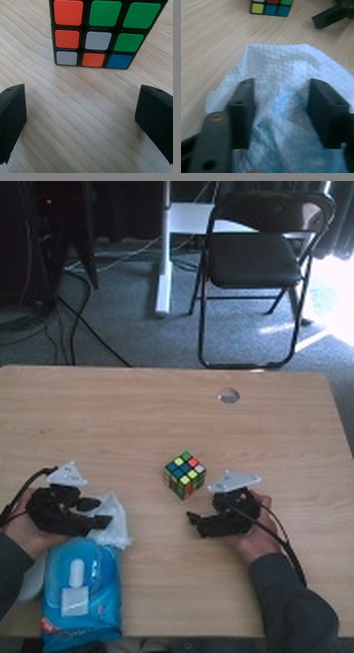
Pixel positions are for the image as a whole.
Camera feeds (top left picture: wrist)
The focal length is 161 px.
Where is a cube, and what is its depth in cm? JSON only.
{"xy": [104, 33], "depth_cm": 9.1}
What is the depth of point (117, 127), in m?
0.100
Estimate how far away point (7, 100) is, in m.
0.068
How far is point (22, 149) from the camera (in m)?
0.094
